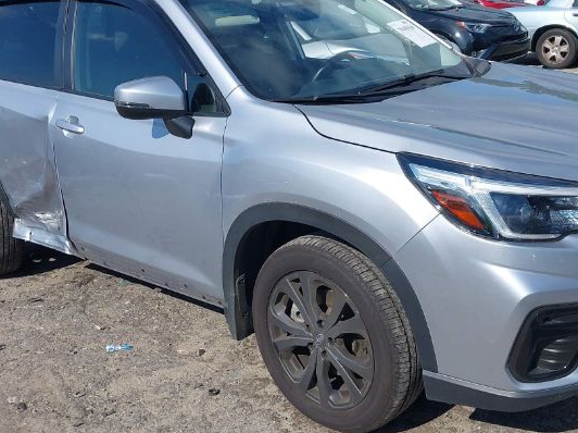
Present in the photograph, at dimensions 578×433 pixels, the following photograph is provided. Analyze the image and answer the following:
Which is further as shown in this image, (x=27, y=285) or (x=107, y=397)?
(x=27, y=285)

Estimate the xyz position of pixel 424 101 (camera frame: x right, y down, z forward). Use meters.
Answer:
(0.58, -0.49, 3.19)

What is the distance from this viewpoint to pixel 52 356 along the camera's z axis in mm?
3982

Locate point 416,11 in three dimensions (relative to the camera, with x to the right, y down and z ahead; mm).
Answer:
(2166, -3478, 12688)

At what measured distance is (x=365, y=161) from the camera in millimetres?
2704

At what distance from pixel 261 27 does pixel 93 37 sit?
958mm

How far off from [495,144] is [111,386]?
83.1 inches

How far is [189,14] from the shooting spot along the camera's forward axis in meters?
3.46

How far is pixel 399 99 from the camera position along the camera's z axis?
10.6 ft

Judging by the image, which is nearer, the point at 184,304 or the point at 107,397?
the point at 107,397

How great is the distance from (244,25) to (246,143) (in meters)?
0.75

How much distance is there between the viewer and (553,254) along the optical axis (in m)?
2.45

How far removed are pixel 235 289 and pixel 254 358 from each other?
592 millimetres

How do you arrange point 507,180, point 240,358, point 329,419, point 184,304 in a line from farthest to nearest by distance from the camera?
1. point 184,304
2. point 240,358
3. point 329,419
4. point 507,180

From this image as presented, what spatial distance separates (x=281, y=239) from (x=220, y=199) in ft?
1.06

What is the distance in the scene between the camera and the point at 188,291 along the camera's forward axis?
364 centimetres

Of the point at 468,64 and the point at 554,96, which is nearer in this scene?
the point at 554,96

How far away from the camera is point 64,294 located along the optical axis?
4.75m

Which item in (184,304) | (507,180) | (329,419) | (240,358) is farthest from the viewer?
(184,304)

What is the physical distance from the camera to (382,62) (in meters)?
3.68

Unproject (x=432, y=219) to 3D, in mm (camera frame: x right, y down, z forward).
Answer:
(483, 9, 2531)

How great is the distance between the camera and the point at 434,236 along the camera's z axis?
2.52 metres

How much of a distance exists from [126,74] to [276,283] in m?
1.37
